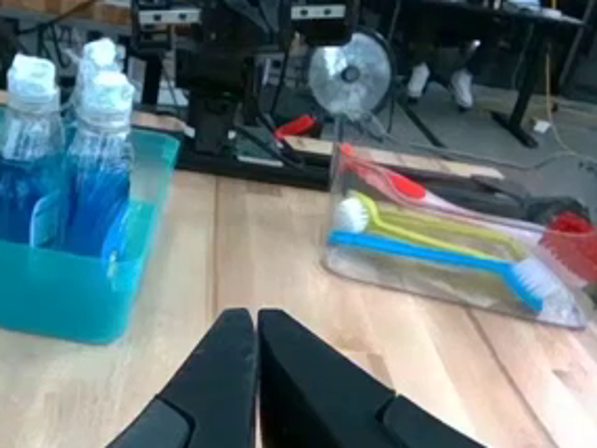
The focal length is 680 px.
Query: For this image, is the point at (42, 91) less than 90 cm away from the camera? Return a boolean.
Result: True
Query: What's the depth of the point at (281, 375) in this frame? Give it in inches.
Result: 3.5 in.
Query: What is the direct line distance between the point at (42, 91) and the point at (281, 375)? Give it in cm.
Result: 33.1 cm.
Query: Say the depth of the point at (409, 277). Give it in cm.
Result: 59.2 cm.
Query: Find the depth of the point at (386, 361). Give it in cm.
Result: 49.3 cm.
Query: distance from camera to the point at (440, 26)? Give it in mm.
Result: 4224 mm.
